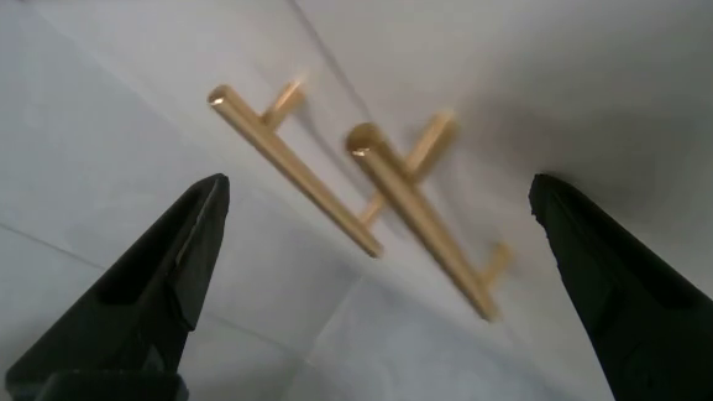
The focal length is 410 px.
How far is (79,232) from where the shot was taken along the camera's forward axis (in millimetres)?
508

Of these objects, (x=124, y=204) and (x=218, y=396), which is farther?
(x=218, y=396)

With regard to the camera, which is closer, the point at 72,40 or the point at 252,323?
the point at 72,40

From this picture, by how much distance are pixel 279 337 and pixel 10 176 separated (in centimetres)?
51.8

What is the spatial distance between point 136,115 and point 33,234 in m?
0.185

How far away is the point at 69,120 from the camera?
0.449 m

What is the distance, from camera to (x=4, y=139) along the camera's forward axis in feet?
1.369

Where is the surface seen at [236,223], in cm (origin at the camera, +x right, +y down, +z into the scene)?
(-19.4, 3.7, 65.5)

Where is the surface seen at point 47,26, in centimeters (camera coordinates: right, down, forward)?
(-31.1, -17.5, 39.9)

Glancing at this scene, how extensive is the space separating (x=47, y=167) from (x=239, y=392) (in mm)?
524

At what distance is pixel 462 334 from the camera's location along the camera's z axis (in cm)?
74.0

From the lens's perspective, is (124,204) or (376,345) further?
(376,345)

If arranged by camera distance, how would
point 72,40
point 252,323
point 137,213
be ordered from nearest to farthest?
point 72,40 → point 137,213 → point 252,323

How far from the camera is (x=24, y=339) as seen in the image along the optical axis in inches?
19.67

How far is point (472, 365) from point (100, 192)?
63.5 cm

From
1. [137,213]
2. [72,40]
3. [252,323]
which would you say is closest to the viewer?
[72,40]

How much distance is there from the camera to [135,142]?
51.1 cm

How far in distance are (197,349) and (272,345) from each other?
0.160 meters

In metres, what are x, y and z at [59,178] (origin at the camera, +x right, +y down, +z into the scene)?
(-0.352, -0.026, 0.474)

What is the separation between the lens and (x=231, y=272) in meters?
0.685

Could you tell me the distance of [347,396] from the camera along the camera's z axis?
2.627 feet

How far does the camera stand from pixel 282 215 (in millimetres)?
710

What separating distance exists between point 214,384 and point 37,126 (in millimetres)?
511
